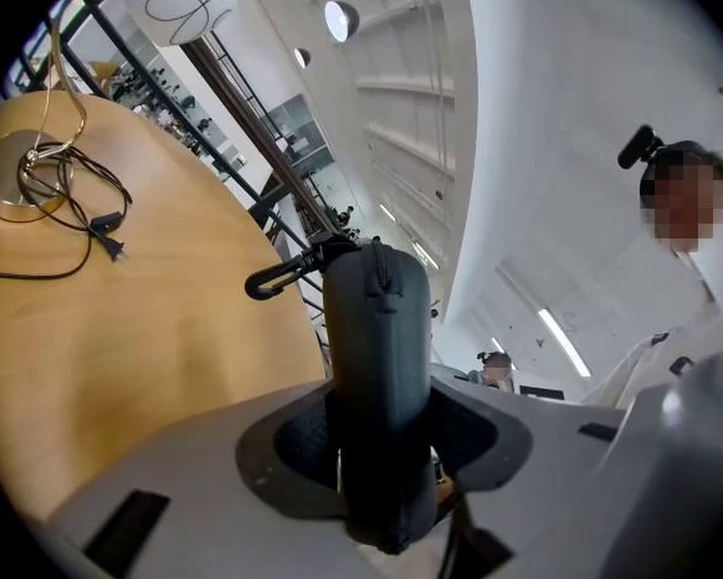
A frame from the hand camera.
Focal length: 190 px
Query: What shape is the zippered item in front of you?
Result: It's a long, rounded shape, a bit like a capsule.
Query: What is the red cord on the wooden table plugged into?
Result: The cord is black, and its plug is loose.
Query: Any idea how far the point at (409, 159) is from the point @ (377, 343)?
Result: Approximately 5.030 m.
Query: Say whether the point @ (377, 343) is located less than 0.05 m from the camera that shot this. True or false?
Result: False.
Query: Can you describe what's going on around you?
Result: I'm in a bright indoor space with white walls and a high ceiling, beside a light wooden table with a coiled cord on it. A black zippered pouch with a clip is right in front of me, held at the gripper. Two people wearing head-mounted devices are off to the right.
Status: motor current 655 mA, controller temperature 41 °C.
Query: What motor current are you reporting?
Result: My motor current is 655 mA.
Query: Work out whether the point at (532, 201) or the point at (400, 373) is the more distant one.
Result: The point at (532, 201).
Query: In three-dimensional space, how far apart are the point at (532, 201) and the point at (319, 394)?
Result: Approximately 3.257 m.
